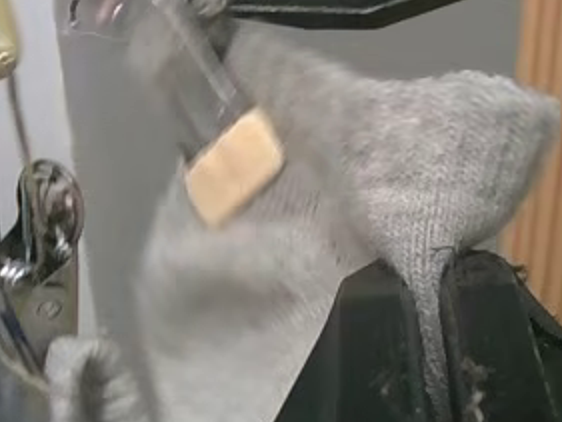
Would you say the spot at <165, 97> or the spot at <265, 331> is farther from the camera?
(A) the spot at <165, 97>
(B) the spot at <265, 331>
A
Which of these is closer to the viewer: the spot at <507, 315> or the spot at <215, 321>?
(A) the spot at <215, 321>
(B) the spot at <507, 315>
B
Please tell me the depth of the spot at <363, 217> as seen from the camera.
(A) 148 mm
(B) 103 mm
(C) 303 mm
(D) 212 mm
B
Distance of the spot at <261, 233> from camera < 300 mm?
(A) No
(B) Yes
B
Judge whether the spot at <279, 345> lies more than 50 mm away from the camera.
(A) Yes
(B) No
A
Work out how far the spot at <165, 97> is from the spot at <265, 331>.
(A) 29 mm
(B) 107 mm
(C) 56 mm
C
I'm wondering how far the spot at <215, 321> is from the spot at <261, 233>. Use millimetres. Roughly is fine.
15 mm.
